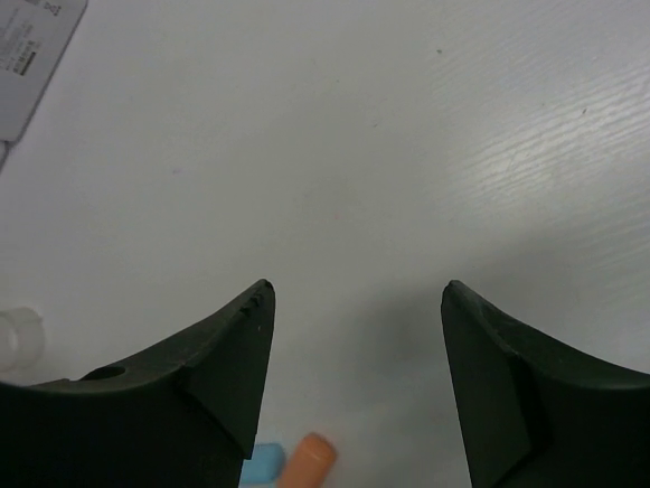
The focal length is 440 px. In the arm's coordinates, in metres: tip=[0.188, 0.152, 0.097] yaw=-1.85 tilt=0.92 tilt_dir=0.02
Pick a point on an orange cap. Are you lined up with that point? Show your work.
Orange cap: pixel (311, 460)
Where the gripper would land, going straight down: (428, 267)
Gap right in the picture ≈ -0.071 m
Gap up in the picture ≈ -0.120 m
Picture right, in the arm's axes = (cos(yaw), sin(yaw)) = (cos(-1.85), sin(-1.85)) = (-0.276, -0.961)
Picture up, in the arm's axes = (-sin(yaw), cos(yaw)) = (0.961, -0.276)
Move = gap right × picture right + gap up × picture up = -0.071 × (-0.276, -0.961) + (-0.120) × (0.961, -0.276) = (-0.096, 0.101) m
New position = tip + move = (0.188, 0.152) + (-0.096, 0.101) = (0.092, 0.253) m
Distance to move = √((-0.096)² + 0.101²) = 0.139 m
Lined up (within 0.02 m)? 0.139 ≥ 0.02, so no
